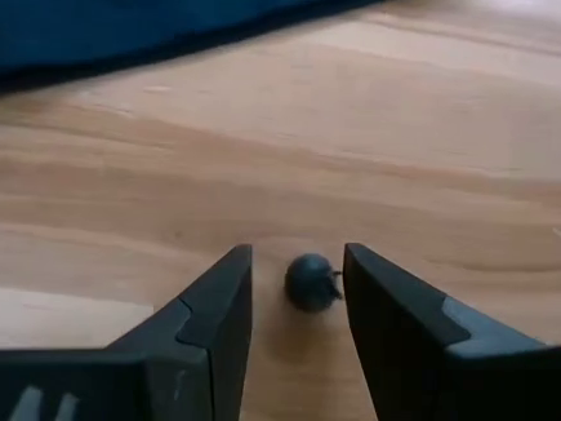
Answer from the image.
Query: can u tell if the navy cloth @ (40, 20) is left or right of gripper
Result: Left.
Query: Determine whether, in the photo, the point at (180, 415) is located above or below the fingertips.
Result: Below.
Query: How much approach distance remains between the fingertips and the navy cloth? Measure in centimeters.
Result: Roughly 3.7 cm.
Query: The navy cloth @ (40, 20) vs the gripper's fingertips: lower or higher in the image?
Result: Higher.
